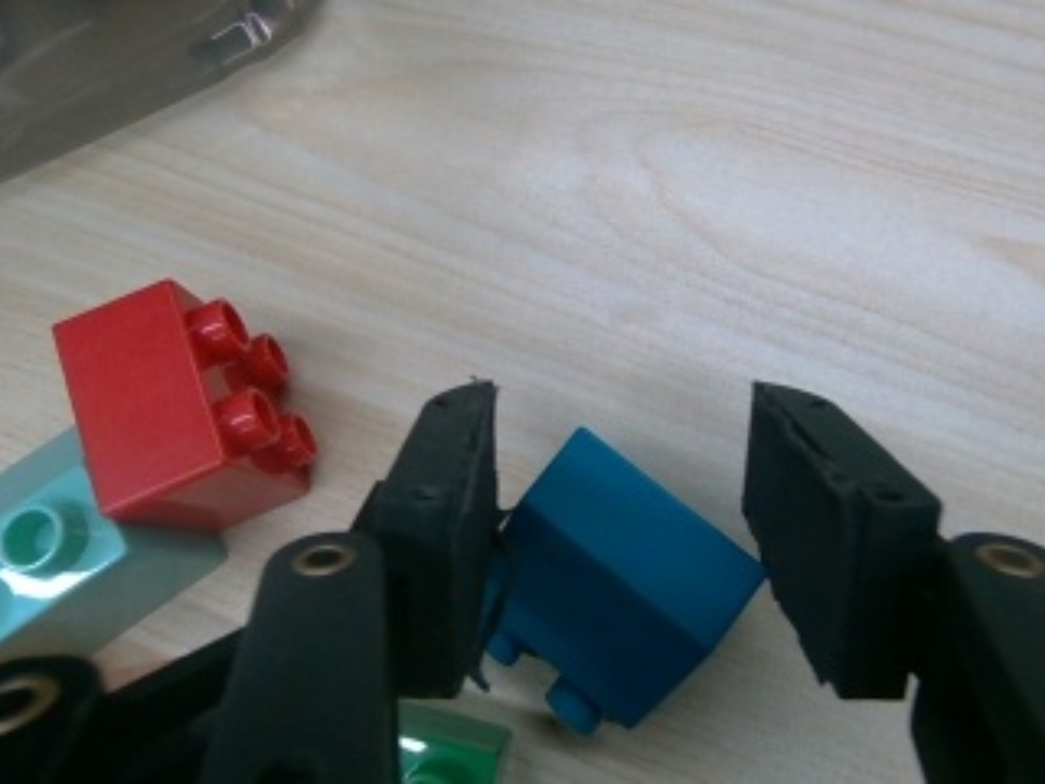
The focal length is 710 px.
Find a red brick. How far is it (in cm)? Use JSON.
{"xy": [174, 409], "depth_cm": 10.2}
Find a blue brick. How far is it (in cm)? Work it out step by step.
Position in the image: (628, 573)
Opposite edges: (508, 520), (694, 669)
Size in the image = sqrt((694 - 508)^2 + (669 - 520)^2) = 238 px
Physical size ≈ 2.9 cm
Distance from the camera = focal length * physical size / size in the image = 710 * 2.9 / 238 = 8.7 cm
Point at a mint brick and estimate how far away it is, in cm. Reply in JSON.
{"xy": [17, 563], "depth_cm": 9.5}
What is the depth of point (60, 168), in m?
0.150
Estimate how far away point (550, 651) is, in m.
0.094
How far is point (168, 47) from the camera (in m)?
0.154
